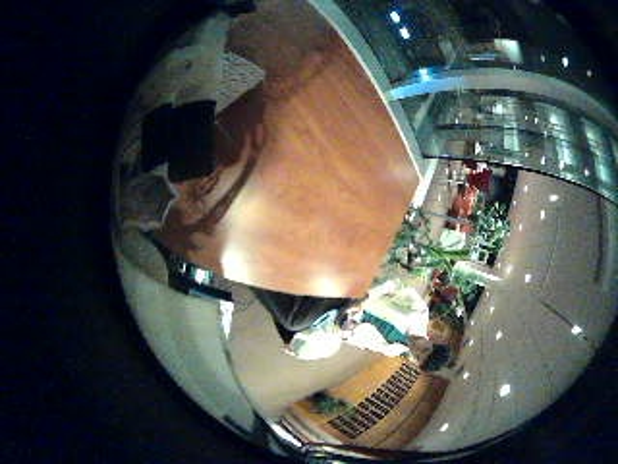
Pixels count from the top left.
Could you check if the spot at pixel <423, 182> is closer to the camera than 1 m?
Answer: no
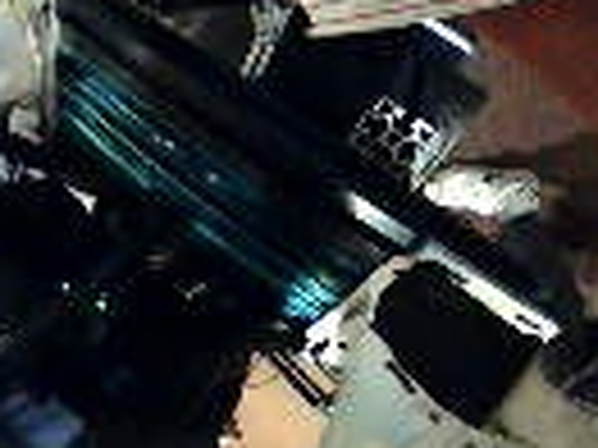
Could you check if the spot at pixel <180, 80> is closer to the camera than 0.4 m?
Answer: yes
